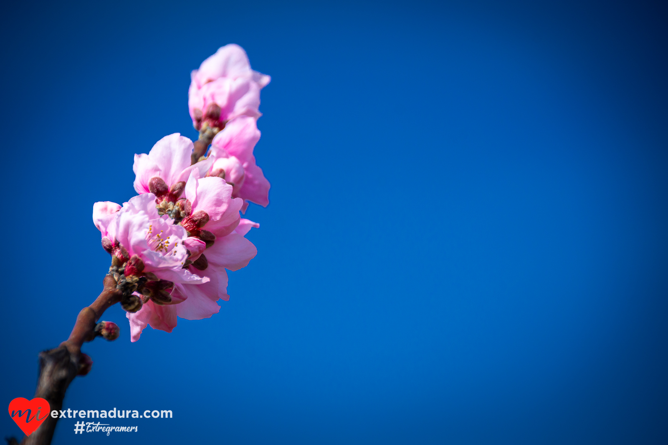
- What is the real-world size of the flower cluster at its longest?
- 0.102 m
- Not the length, the width: how wide is the pink petal at [203, 296]?
- 0.018 m
- Which one is farther, camera-wise: the blossom on branch at [240, 161] or the flower cluster?
- the blossom on branch
- How much distance separates the camera from the pink petal at [203, 296]?
- 0.183 m
